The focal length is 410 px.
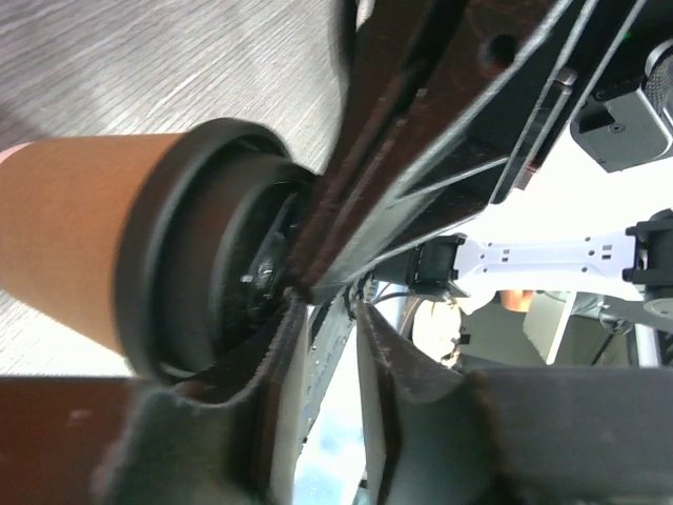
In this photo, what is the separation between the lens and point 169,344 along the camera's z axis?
0.341ft

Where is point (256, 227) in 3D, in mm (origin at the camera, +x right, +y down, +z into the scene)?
(-22, -7, 112)

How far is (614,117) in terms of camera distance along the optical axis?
191mm

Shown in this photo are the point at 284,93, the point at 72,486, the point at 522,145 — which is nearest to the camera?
the point at 72,486

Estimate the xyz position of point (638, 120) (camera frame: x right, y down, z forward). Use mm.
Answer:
(139, -62, 188)

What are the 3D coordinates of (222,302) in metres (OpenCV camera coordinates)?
(-0.029, 0.012, 0.104)

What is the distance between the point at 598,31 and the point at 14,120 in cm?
19.6

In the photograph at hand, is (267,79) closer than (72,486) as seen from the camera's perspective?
No

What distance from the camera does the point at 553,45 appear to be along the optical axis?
0.105 meters

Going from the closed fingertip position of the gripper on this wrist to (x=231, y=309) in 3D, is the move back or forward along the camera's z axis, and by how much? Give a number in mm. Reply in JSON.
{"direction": "back", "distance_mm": 41}

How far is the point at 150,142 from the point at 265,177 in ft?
0.105

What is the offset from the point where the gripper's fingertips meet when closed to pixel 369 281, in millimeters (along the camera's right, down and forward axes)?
(50, 21, 456)

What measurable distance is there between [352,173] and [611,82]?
0.485ft

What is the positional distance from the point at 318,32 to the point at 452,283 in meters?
0.336

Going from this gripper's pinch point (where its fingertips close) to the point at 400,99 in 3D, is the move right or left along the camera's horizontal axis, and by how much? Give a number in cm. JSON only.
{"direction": "right", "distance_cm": 2.1}

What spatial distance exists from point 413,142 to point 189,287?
67mm

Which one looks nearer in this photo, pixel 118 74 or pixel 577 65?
pixel 577 65

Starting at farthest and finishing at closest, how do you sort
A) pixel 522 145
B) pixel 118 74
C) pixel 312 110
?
pixel 312 110 → pixel 118 74 → pixel 522 145

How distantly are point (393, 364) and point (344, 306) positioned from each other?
0.468 meters

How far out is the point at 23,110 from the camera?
0.148 m

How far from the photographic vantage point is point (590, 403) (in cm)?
3.3

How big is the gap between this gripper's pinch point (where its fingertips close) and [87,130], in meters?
0.126

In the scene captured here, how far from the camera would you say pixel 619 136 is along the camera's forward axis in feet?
0.653

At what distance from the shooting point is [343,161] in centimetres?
11.4

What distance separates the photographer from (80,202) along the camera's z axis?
103 mm

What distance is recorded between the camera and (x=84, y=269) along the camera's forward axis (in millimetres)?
98

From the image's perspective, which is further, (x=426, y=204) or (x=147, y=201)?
(x=426, y=204)
